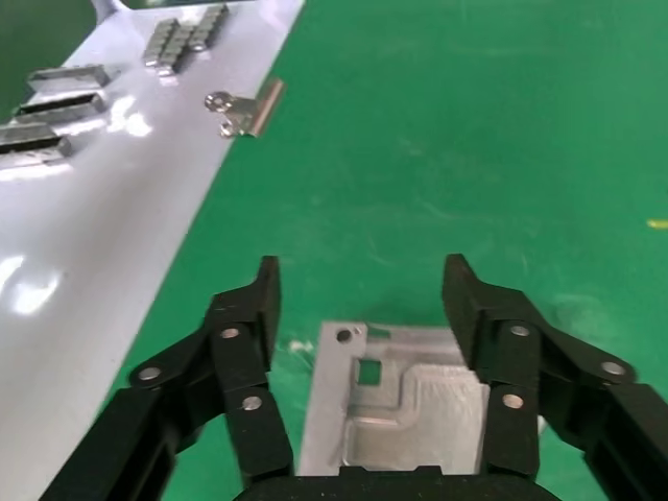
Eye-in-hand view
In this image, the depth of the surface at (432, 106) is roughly 37.7 centimetres.
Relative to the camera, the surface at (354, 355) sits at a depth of 26.1 centimetres.
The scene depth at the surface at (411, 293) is 28.4 centimetres.
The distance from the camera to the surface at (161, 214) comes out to 54.2 centimetres.
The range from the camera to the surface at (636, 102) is 34.3 centimetres.
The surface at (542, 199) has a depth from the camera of 30.8 centimetres.
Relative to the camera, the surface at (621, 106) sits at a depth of 34.3 centimetres.
